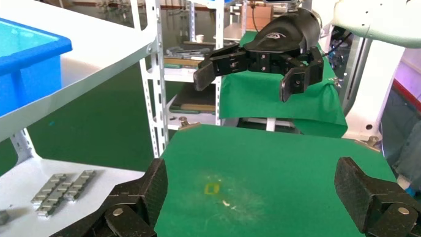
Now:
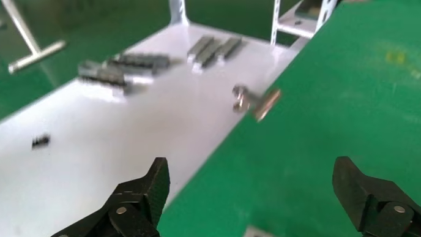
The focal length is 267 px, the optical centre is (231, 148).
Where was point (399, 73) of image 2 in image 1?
[214, 204]
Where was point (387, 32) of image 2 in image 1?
[208, 162]
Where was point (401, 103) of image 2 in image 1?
out of view
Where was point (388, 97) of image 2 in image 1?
[203, 233]
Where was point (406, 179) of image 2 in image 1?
out of view
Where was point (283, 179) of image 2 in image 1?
out of view
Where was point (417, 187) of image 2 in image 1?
out of view
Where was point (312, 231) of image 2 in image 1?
out of view
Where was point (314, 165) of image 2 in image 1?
out of view
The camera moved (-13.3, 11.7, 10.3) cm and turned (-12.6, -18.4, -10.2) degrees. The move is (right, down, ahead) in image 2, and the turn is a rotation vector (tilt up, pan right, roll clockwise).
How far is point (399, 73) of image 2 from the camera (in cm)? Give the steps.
In image 1: (214, 204)
Lens distortion: small
Without the rotation = (214, 204) rotated by (12.6, 18.4, 10.2) degrees = (296, 149)
Disparity in x = 296 − 399 = -103 px
Pixels from centre = 296 − 231 = 65 px
Depth = (focal length × move right − pixels from centre × move ahead) ÷ disparity = (267 × (-13.3) − 65 × 10.3) ÷ (-103) = (-3551.1 − 669.5) ÷ (-103) = -4220.6 ÷ (-103) = 41.0 cm
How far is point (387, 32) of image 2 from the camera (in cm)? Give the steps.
In image 1: (208, 162)
Lens distortion: small
Without the rotation = (208, 162) rotated by (12.6, 18.4, 10.2) degrees = (298, 106)
Disparity in x = 298 − 387 = -89 px
Pixels from centre = 298 − 231 = 67 px
Depth = (focal length × move right − pixels from centre × move ahead) ÷ disparity = (267 × (-13.3) − 67 × 10.3) ÷ (-89) = (-3551.1 − 690.1) ÷ (-89) = -4241.2 ÷ (-89) = 47.7 cm
